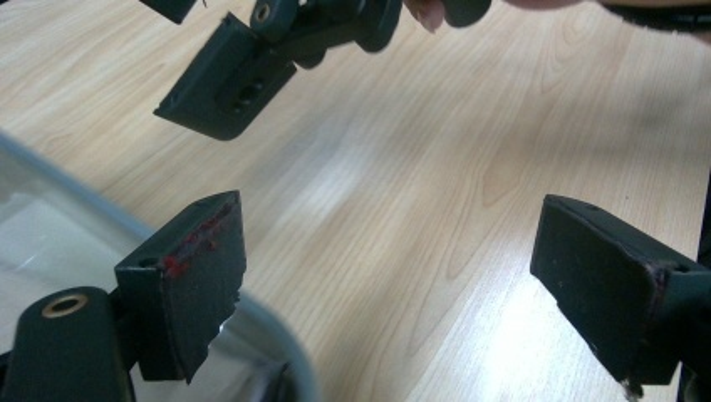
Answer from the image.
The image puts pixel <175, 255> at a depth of 65 millimeters.
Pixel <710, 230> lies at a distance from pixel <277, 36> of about 330 millimeters.
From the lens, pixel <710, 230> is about 263 millimeters away.
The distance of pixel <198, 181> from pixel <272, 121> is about 70 millimeters.
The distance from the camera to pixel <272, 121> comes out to 275 millimeters.
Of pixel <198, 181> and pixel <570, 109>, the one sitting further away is pixel <570, 109>.
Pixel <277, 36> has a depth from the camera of 100 millimeters.
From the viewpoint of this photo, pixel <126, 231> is 224 millimeters away.
